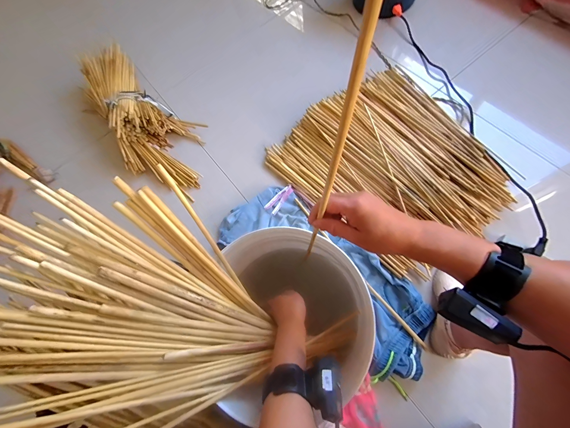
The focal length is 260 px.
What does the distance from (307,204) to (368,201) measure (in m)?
0.545

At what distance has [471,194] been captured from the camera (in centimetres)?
76.2

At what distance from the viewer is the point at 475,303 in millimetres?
270

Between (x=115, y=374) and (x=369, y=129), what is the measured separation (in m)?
0.865

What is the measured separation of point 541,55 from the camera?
1.104m

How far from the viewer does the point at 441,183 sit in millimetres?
762

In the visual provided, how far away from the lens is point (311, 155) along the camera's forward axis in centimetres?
89.1

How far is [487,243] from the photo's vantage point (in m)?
0.284

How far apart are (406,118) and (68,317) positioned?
0.993 metres

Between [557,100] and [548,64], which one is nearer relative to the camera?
[548,64]

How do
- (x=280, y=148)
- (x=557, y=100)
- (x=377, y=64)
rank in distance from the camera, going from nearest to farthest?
(x=280, y=148), (x=377, y=64), (x=557, y=100)

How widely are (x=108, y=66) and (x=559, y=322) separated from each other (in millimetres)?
1437

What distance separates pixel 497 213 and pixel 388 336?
476 mm

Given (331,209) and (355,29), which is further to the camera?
(355,29)

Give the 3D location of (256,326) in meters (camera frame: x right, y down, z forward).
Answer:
(-0.051, 0.198, 0.454)

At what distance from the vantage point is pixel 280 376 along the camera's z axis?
0.335 meters

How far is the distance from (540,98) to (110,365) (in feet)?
6.527

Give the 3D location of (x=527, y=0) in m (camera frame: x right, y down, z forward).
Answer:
(0.962, -0.846, 1.021)

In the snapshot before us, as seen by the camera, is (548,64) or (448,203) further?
(548,64)

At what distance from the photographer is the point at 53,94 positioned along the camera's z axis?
1.739 metres

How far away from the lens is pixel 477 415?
61.8cm

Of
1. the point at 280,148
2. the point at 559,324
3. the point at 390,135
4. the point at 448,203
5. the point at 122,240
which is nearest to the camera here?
the point at 559,324

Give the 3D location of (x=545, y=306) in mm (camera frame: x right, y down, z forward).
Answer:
(263, 93, 260)
